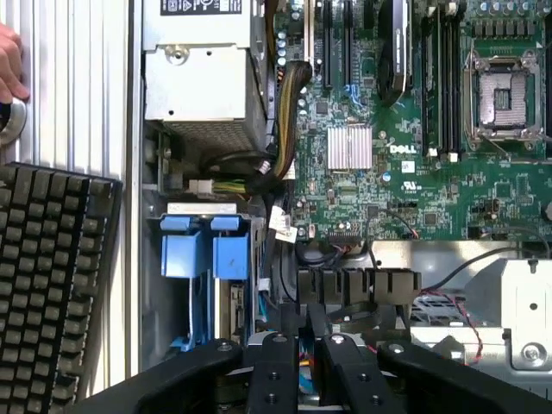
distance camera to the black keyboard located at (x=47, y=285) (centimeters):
35
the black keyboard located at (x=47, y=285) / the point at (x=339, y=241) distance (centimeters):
31
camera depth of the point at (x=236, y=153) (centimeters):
27
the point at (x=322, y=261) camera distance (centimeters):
34
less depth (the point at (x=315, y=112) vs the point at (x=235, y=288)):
point at (x=235, y=288)
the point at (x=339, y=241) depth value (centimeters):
34
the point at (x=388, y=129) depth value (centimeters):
35
